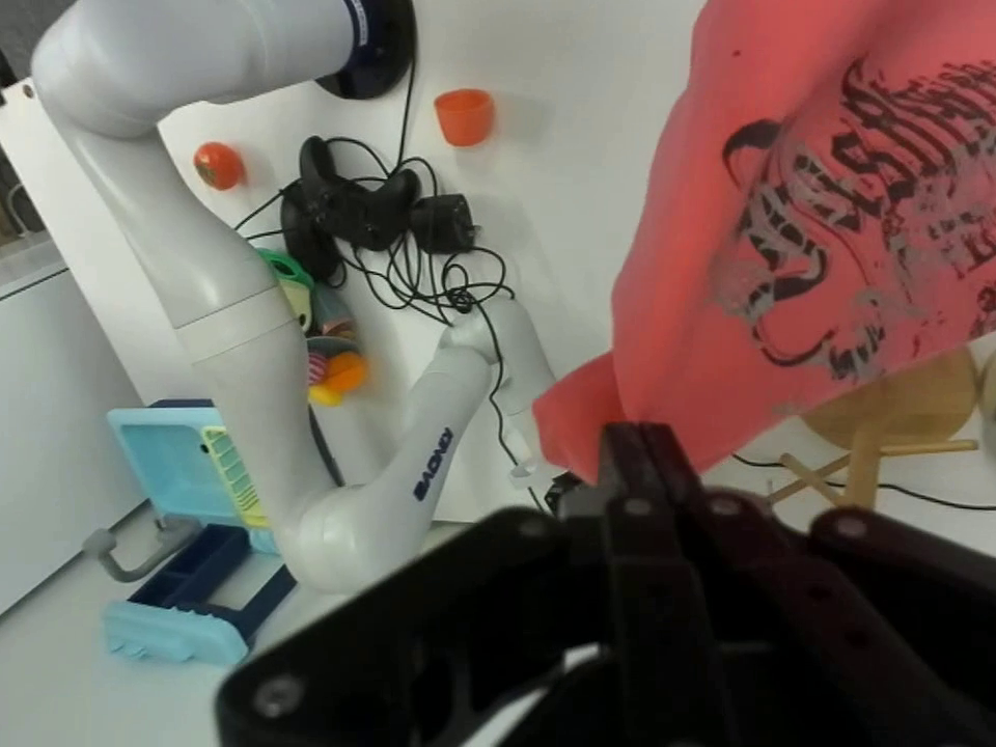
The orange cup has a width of 5.7 cm.
